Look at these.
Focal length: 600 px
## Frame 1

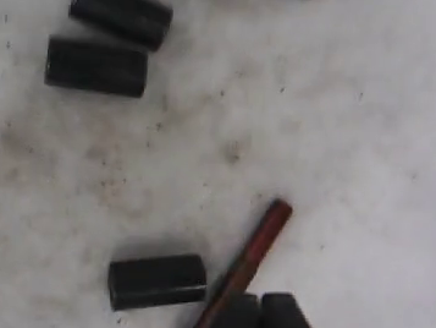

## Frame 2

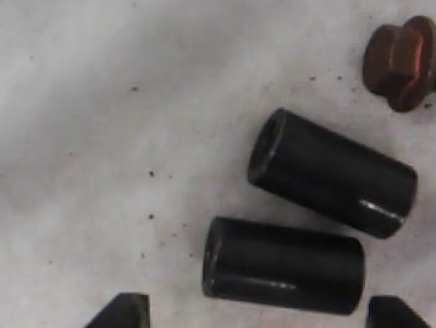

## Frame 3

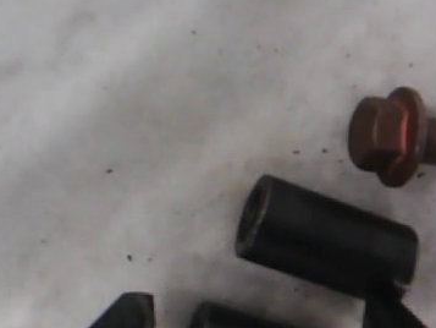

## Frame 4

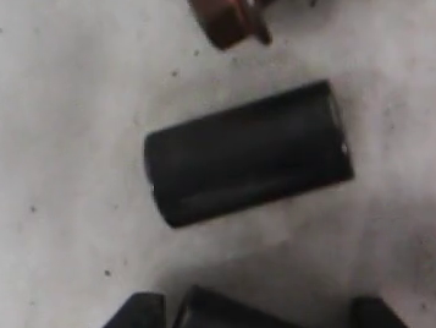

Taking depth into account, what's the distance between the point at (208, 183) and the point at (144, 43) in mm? As the crow flies, the point at (208, 183) to the point at (144, 43) is 29 millimeters.
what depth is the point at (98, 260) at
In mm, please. Measured from the camera, the point at (98, 260) is 124 millimeters away.
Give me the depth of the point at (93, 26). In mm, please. The camera sees the point at (93, 26) at a depth of 110 millimeters.
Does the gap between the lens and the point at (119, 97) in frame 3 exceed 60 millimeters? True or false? true
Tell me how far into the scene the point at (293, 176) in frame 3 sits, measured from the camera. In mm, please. The point at (293, 176) in frame 3 has a depth from the camera of 128 millimeters.
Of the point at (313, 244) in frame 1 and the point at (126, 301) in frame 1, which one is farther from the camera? Checking the point at (126, 301) in frame 1 against the point at (313, 244) in frame 1, the farther from the camera turns out to be the point at (313, 244) in frame 1.
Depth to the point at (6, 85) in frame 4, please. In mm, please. The scene depth at the point at (6, 85) in frame 4 is 116 millimeters.
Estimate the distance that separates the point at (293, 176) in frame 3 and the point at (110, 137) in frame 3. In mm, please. The Euclidean distance from the point at (293, 176) in frame 3 to the point at (110, 137) in frame 3 measures 39 millimeters.
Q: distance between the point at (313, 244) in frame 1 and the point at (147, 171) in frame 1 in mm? The point at (313, 244) in frame 1 and the point at (147, 171) in frame 1 sit about 76 millimeters from each other.
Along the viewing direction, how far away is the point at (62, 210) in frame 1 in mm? The point at (62, 210) in frame 1 lies at roughly 225 millimeters from the camera.
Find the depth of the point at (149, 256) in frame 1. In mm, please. The point at (149, 256) in frame 1 has a depth from the camera of 233 millimeters.
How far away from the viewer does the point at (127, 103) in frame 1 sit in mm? The photo places the point at (127, 103) in frame 1 at a depth of 231 millimeters.
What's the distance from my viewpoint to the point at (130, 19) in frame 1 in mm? The point at (130, 19) in frame 1 appears at a camera distance of 218 millimeters.
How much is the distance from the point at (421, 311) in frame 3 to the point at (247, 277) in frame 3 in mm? From the point at (421, 311) in frame 3 to the point at (247, 277) in frame 3 it is 41 millimeters.
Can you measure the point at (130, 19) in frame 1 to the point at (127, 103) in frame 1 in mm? distance from the point at (130, 19) in frame 1 to the point at (127, 103) in frame 1 is roughly 32 millimeters
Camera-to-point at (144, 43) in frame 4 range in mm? Measured from the camera, the point at (144, 43) in frame 4 is 110 millimeters away.
